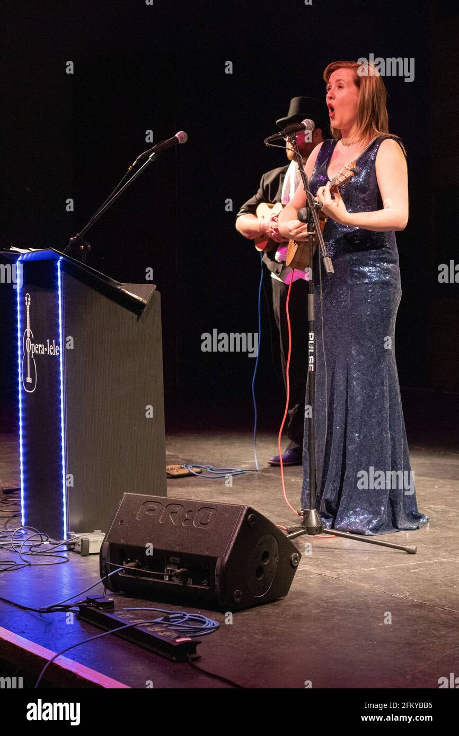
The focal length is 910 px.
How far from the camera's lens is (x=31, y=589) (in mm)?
3100

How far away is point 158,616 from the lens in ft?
9.28

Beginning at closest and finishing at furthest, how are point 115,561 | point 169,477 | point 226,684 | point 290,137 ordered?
point 226,684
point 115,561
point 290,137
point 169,477

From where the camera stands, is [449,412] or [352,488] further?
[449,412]

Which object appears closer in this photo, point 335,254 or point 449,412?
point 335,254

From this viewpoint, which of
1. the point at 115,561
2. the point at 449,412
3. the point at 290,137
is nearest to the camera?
the point at 115,561

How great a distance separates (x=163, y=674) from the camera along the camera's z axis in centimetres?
231

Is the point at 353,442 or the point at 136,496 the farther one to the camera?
the point at 353,442

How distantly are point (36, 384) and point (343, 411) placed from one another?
4.32 feet

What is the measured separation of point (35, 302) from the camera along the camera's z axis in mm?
3814

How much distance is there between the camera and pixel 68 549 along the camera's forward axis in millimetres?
3633

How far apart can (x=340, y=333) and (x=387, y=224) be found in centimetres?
53

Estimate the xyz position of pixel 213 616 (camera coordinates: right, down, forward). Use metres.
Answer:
(-0.05, 0.77, 2.83)

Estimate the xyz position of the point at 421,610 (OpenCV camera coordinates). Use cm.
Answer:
(60, 76, 284)

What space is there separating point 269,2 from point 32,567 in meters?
6.09

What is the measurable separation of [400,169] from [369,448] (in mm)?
1187

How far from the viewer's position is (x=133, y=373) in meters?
3.85

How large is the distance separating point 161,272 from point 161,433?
16.1ft

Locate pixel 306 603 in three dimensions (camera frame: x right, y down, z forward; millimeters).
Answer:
(249, 760, 2938)

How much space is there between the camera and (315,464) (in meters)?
3.83

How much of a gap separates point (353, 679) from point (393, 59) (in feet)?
23.8

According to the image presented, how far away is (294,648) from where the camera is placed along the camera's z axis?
252 centimetres

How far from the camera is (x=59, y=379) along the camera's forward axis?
3674 millimetres
